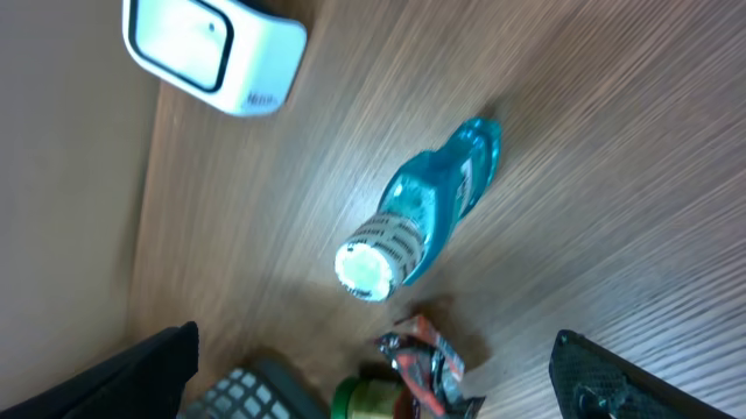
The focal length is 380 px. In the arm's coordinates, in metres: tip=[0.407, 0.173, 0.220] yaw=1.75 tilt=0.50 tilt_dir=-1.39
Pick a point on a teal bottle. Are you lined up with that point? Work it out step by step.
Teal bottle: at (438, 184)
Going straight down, the gripper lands at: (519, 143)
Gap right in the picture ≈ -0.018 m
Gap up in the picture ≈ 0.005 m, ignoring height (the point only appears below the landing spot because of the viewpoint)
Picture right, in the arm's axes = (cos(yaw), sin(yaw)) = (cos(1.75), sin(1.75)) = (-0.178, 0.984)
Picture up, in the arm's axes = (-sin(yaw), cos(yaw)) = (-0.984, -0.178)
Move = gap right × picture right + gap up × picture up = -0.018 × (-0.178, 0.984) + 0.005 × (-0.984, -0.178) = (-0.002, -0.019) m
New position = tip + move = (0.407, 0.173) + (-0.002, -0.019) = (0.405, 0.154) m
Distance to move = √((-0.002)² + (-0.019)²) = 0.019 m
Lined up (within 0.02 m)? 0.019 < 0.02, so yes
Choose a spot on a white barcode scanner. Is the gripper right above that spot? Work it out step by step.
White barcode scanner: at (218, 47)
Going straight down, the gripper lands at: (519, 143)
Gap right in the picture ≈ -0.224 m
Gap up in the picture ≈ 0.063 m
Picture right, in the arm's axes = (cos(yaw), sin(yaw)) = (cos(1.75), sin(1.75)) = (-0.178, 0.984)
Picture up, in the arm's axes = (-sin(yaw), cos(yaw)) = (-0.984, -0.178)
Move = gap right × picture right + gap up × picture up = -0.224 × (-0.178, 0.984) + 0.063 × (-0.984, -0.178) = (-0.022, -0.232) m
New position = tip + move = (0.407, 0.173) + (-0.022, -0.232) = (0.385, -0.059) m
Distance to move = √((-0.022)² + (-0.232)²) = 0.233 m
Lined up (within 0.02 m)? 0.233 ≥ 0.02, so no
